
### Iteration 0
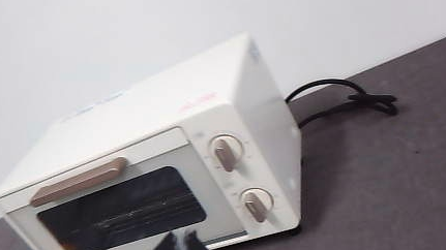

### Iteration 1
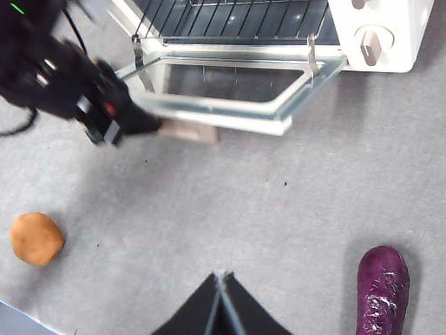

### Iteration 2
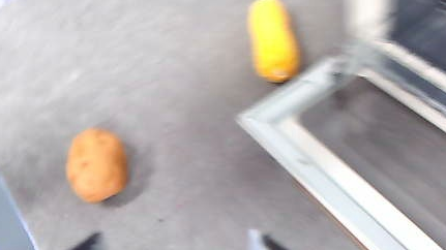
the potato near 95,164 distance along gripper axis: 33 cm
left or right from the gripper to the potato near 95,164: left
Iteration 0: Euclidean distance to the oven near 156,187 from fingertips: 42 cm
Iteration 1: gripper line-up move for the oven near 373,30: right 14 cm, then up 9 cm
